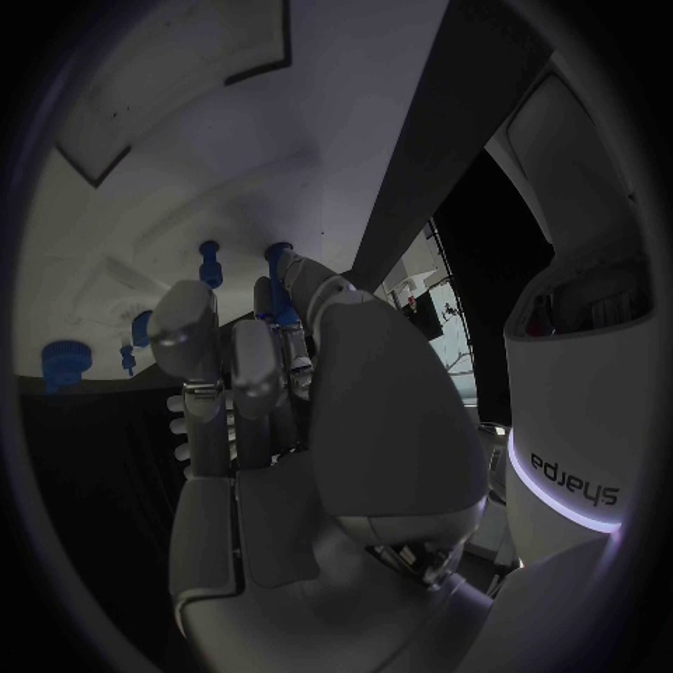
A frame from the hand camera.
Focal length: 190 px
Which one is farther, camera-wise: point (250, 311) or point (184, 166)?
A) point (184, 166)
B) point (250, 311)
B)
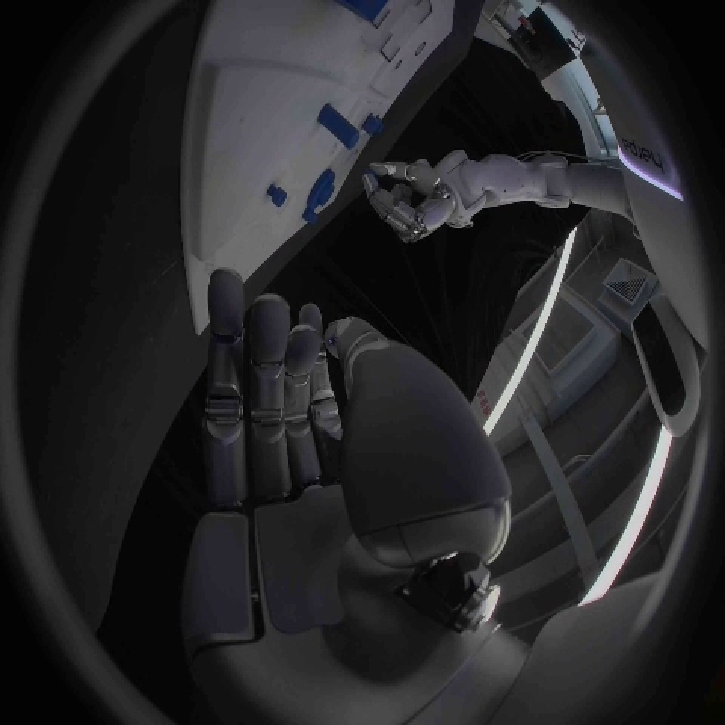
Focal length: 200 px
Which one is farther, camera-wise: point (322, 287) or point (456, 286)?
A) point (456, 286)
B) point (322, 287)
A)
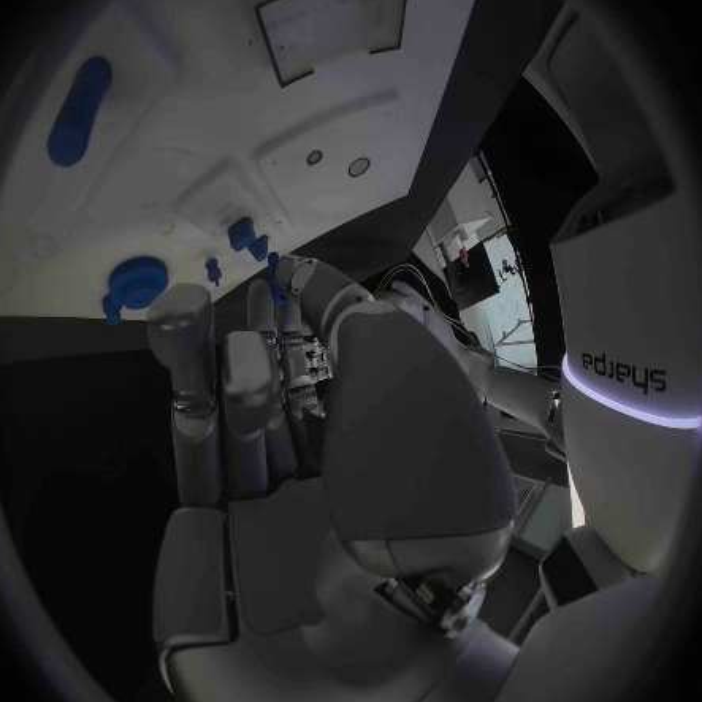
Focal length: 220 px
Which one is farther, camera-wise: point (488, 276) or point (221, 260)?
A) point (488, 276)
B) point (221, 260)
A)
